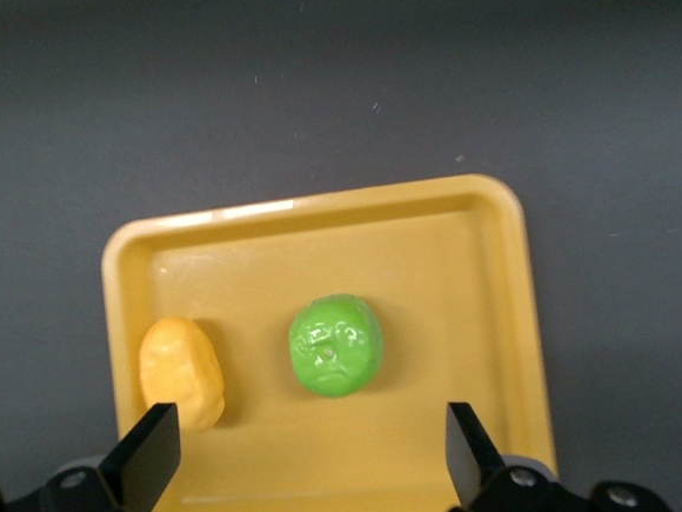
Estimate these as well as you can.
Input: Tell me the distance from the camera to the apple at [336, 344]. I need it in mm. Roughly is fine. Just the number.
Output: 305
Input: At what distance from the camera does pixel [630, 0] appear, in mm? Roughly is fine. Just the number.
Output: 362
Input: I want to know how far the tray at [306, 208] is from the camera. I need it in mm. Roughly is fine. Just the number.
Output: 355
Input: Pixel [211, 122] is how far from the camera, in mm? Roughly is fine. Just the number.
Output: 385
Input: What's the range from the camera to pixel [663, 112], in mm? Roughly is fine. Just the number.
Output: 359
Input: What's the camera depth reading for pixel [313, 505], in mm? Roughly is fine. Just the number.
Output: 368
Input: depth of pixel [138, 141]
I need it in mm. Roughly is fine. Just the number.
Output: 390
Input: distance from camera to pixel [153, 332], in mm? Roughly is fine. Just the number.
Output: 343
